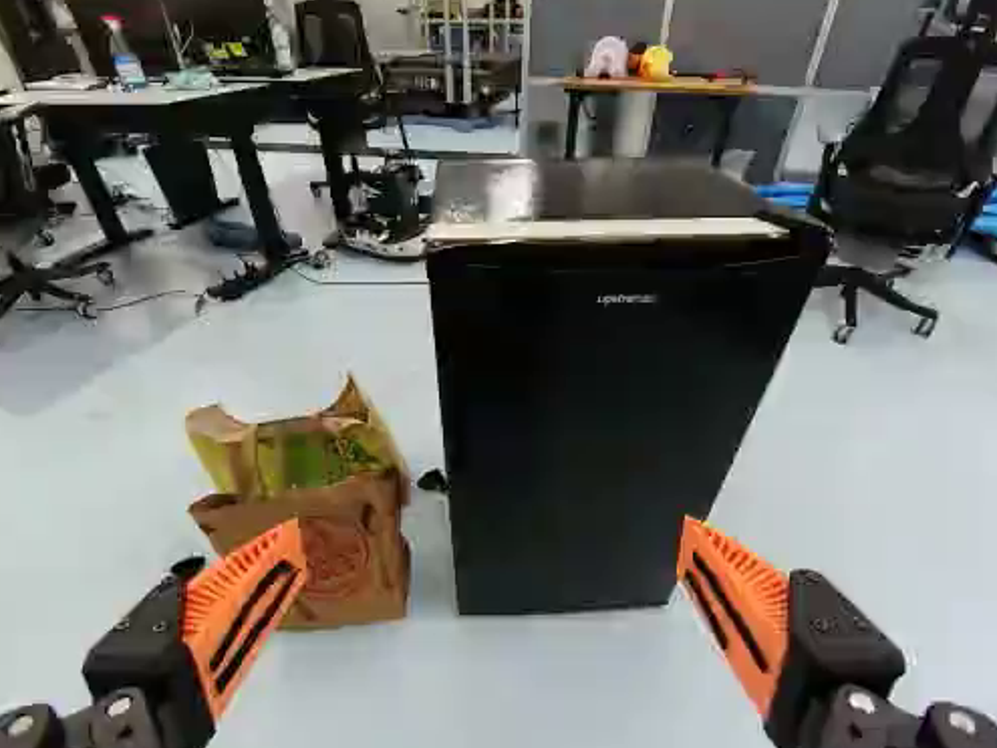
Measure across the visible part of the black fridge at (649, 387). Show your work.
Physical size ~ 45.1 cm
Edge pixels: (438, 387), (766, 387)
Size in the image = 766 - 438 = 328 px
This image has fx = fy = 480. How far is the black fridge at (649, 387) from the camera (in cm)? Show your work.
Depth = focal length * physical size / size in the image = 480 * 45.1 / 328 = 66.0 cm
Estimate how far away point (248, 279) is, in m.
2.238
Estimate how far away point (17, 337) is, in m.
1.978
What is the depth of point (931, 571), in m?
1.110
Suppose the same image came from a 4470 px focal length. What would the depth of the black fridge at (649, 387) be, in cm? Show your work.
Depth = focal length * physical size / size in the image = 4470 * 45.1 / 328 = 614.6 cm
